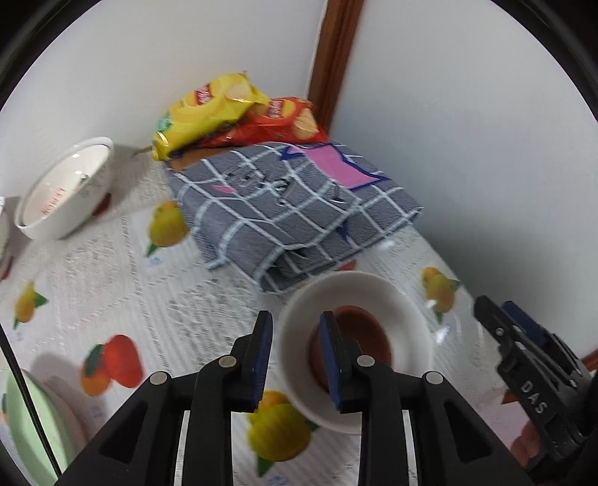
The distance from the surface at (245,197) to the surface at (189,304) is 4.9 in.
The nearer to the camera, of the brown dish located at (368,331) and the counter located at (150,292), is the brown dish.
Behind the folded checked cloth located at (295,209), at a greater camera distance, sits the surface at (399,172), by 6.9 in.
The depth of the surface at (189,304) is 7.7 in.
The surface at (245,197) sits 9.3 in from the camera.
